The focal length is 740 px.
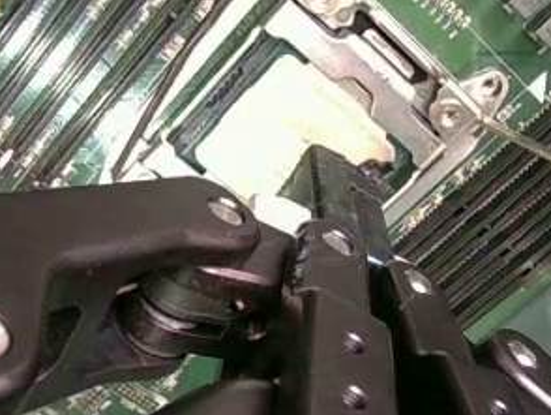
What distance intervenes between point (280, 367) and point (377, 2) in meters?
0.117

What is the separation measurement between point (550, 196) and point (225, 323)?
132mm

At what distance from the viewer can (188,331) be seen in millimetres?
113

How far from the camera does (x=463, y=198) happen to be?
0.689ft

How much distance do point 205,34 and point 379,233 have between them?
7.6 centimetres

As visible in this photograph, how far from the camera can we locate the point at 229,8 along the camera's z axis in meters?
0.187

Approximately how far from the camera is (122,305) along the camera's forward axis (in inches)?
4.37

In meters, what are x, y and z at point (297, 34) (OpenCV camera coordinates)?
(0.005, -0.042, 0.183)

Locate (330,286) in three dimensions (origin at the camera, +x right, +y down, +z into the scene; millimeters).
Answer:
(8, 12, 109)

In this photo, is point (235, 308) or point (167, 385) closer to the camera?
point (235, 308)

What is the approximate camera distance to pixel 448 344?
0.366 feet

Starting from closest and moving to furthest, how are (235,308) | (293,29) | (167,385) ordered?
1. (235,308)
2. (293,29)
3. (167,385)

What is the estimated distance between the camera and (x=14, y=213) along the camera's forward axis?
0.292ft

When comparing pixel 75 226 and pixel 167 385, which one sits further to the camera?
pixel 167 385

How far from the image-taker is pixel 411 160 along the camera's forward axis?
203 millimetres

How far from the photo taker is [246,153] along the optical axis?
0.198m

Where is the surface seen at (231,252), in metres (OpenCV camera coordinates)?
(-0.007, 0.007, 0.110)

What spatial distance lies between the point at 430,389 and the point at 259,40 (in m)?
0.113

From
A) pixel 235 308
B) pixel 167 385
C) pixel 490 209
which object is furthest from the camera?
pixel 167 385

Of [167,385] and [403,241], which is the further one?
[167,385]

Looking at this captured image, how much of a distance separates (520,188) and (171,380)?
0.125 meters

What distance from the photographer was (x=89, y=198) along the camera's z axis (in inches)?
3.92

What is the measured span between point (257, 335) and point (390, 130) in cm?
9.6
